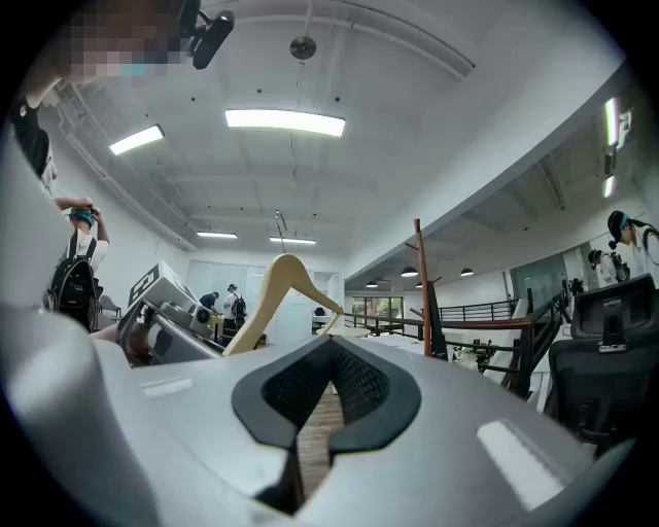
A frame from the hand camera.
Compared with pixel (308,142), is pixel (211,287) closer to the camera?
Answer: no
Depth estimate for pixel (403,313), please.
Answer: 7.14 m
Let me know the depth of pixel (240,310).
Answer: 3.28 m
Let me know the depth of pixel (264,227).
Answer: 4.93 m
